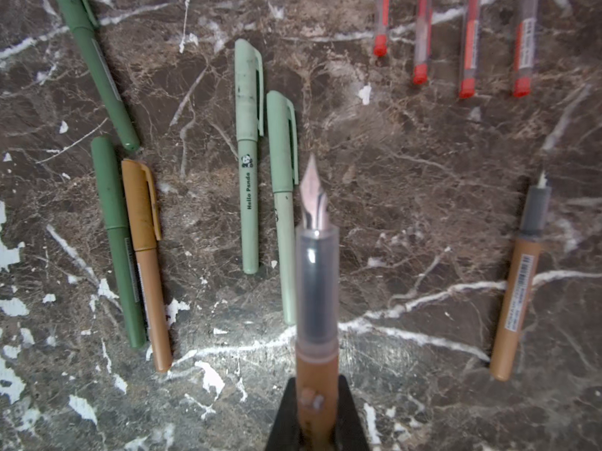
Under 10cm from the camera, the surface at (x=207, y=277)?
no
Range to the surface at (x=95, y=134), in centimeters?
19.1cm
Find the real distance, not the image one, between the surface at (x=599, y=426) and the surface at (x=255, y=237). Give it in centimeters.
24.0cm
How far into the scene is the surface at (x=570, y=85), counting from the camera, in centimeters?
14.1cm
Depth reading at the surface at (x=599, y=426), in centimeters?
14.6cm
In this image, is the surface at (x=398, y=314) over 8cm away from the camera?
yes
